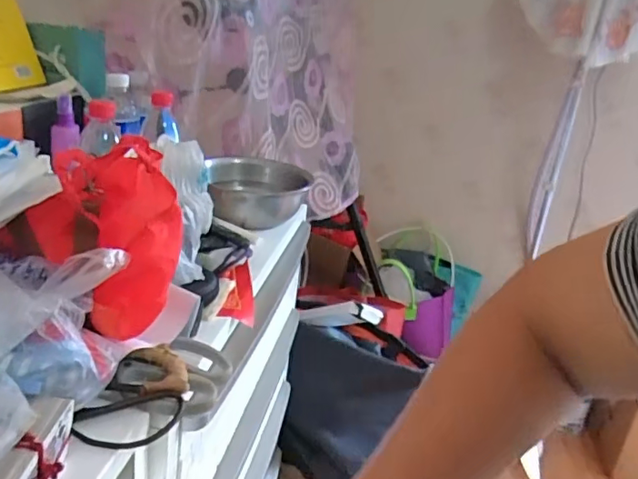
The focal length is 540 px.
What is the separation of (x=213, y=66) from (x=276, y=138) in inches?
8.69

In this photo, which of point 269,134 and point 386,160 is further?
point 386,160

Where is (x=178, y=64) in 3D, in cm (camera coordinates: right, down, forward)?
(-22.8, -28.3, 83.7)

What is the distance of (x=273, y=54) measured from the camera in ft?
3.223

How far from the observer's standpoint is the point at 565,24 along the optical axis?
1.481 meters

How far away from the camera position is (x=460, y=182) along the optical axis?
76.84 inches

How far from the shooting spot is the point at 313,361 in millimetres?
1172

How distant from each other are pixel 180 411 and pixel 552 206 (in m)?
1.516

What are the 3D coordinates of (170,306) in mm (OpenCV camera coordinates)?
(-148, 67, 531)

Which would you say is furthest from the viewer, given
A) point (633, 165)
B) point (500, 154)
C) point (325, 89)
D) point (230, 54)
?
point (500, 154)

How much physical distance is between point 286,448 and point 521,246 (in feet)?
4.157

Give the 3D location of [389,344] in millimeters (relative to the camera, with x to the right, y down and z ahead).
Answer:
(160, 242, 1327)

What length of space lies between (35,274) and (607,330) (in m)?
0.393

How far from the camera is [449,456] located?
1.261 ft

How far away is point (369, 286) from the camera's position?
1.728 meters

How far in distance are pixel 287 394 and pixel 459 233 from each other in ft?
3.622

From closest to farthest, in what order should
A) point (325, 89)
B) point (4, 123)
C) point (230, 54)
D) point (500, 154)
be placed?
point (4, 123) → point (230, 54) → point (325, 89) → point (500, 154)

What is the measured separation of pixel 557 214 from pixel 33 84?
1.513 m

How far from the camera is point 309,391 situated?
1.171m

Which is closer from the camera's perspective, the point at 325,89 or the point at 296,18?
the point at 296,18

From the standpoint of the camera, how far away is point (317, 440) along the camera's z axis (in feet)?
3.829

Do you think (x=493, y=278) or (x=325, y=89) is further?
(x=493, y=278)

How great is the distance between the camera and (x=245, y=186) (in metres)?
0.957
